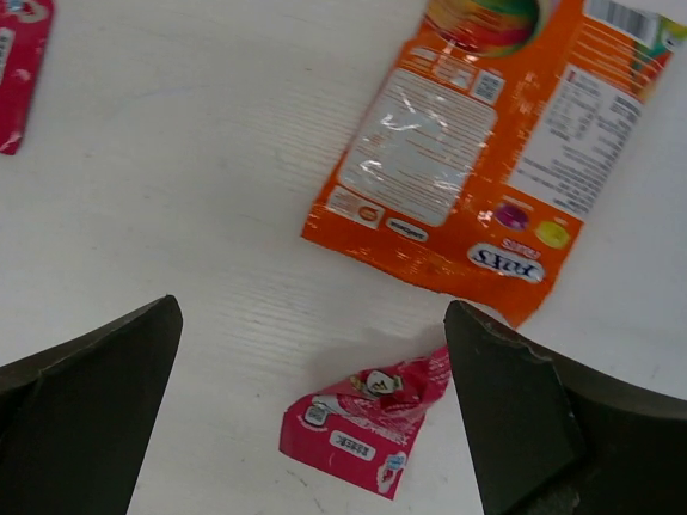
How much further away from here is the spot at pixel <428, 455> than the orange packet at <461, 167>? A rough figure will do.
The spot at pixel <428, 455> is farther by 5 centimetres.
